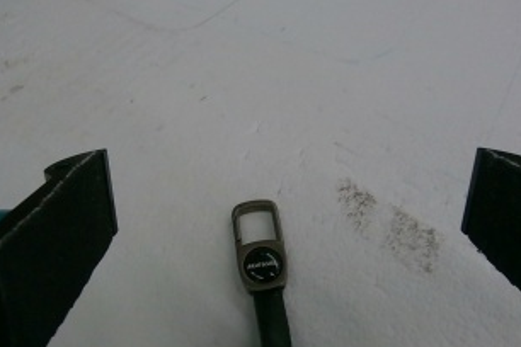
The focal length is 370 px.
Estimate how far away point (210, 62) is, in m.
0.25
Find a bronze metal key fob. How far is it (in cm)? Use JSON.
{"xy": [259, 254], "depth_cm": 15.2}
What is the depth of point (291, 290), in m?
0.15
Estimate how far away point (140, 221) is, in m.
0.18
